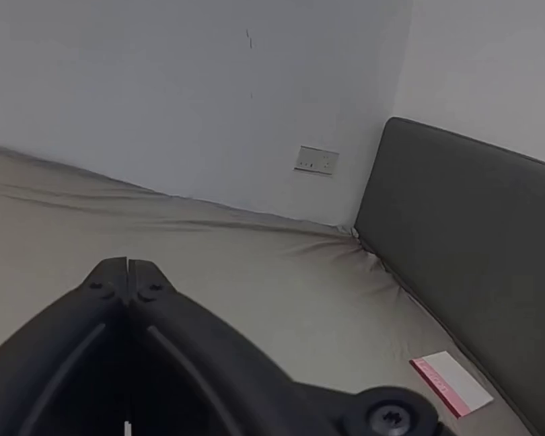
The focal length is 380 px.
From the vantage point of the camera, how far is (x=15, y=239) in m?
0.787

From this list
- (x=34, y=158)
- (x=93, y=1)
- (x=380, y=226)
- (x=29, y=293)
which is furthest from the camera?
(x=380, y=226)

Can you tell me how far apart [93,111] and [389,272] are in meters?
1.230

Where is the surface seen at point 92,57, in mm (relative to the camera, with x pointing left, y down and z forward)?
(626, -564, 1167)

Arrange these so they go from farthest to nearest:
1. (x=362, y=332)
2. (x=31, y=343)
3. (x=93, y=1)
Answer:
1. (x=93, y=1)
2. (x=362, y=332)
3. (x=31, y=343)

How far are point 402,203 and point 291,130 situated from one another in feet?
1.666

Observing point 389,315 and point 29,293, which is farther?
point 389,315

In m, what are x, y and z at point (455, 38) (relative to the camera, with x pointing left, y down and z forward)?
(-0.707, -0.560, 1.232)

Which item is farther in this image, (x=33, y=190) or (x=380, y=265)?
(x=380, y=265)

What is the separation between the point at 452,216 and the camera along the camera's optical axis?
115.6cm

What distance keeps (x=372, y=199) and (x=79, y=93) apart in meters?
1.224

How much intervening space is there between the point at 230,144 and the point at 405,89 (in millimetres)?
763

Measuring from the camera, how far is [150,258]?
0.978 m

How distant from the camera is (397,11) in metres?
1.434

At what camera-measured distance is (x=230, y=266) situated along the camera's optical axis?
1.091 m

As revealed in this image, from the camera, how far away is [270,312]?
3.104 feet

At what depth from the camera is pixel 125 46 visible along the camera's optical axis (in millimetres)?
1187

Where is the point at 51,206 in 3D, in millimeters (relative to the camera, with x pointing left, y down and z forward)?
(640, -10, 1006)

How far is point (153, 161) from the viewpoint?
1.382m

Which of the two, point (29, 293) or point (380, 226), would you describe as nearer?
point (29, 293)

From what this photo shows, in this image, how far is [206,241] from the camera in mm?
1190

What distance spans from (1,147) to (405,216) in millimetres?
1536

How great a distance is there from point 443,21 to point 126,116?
4.142 ft
